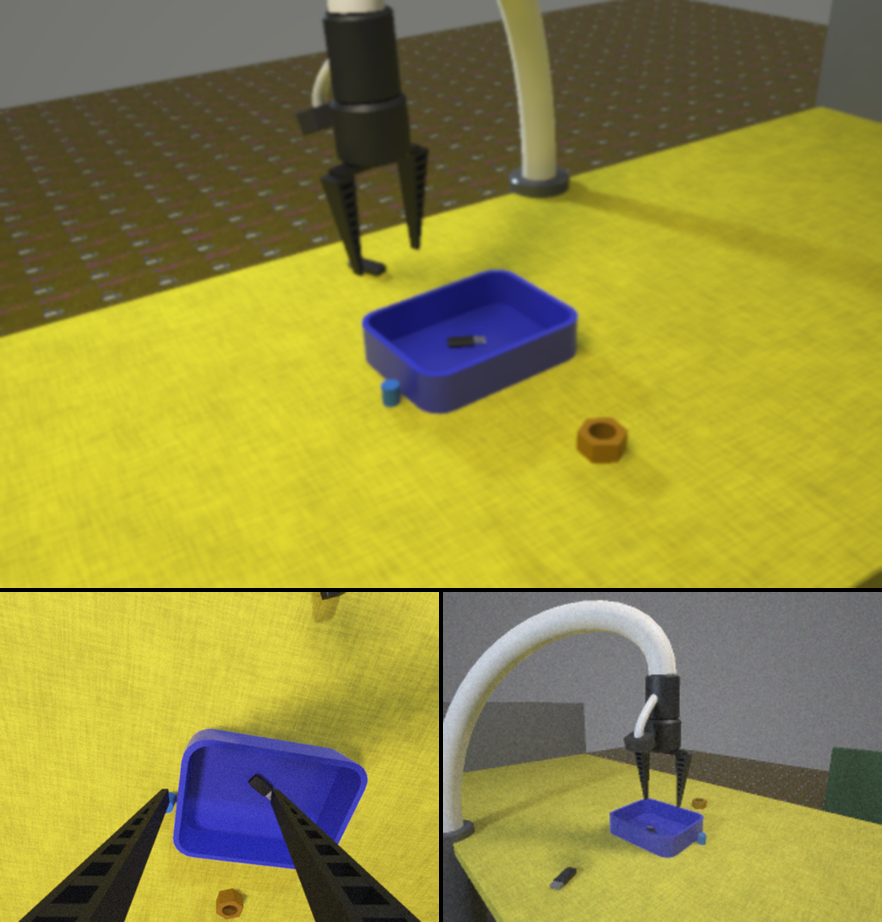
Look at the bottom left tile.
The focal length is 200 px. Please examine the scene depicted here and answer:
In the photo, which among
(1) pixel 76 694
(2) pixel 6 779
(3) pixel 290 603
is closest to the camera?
(3) pixel 290 603

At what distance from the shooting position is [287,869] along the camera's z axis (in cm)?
31.0

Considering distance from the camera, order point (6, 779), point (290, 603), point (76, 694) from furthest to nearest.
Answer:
point (6, 779), point (76, 694), point (290, 603)

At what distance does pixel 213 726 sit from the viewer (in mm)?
229

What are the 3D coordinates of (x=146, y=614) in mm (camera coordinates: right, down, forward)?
(-68, -133, 189)

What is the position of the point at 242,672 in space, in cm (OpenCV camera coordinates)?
(2.4, -8.7, 20.8)

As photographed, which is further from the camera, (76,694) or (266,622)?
(76,694)

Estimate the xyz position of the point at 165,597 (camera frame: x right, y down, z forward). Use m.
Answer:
(-0.050, -0.146, 0.184)

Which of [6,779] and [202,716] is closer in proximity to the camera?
[202,716]

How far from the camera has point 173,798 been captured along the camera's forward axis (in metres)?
0.250

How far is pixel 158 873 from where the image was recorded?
0.309 metres

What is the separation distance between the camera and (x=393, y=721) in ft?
0.751

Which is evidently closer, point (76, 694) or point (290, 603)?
point (290, 603)

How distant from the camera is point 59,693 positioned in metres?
0.213

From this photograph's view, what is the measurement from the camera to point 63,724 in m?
0.225

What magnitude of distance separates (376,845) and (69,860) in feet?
1.489

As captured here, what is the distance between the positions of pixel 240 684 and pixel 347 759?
0.437 feet

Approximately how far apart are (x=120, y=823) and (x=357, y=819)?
324mm

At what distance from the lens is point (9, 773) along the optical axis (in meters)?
0.246

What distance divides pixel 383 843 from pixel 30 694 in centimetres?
48.5

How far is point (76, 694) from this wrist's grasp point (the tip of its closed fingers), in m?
0.193

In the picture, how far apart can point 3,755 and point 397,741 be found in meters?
0.464

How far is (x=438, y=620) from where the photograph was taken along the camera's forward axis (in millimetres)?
194

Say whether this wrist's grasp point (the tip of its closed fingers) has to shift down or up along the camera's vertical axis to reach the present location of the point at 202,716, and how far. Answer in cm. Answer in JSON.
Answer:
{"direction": "up", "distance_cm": 7.1}

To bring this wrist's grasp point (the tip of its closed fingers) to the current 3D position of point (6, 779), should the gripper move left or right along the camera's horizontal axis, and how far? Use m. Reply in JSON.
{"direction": "left", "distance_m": 0.263}

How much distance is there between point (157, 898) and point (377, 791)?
14.41 inches

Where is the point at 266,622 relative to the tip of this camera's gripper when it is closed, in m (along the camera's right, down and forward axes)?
(0.044, -0.155, 0.053)
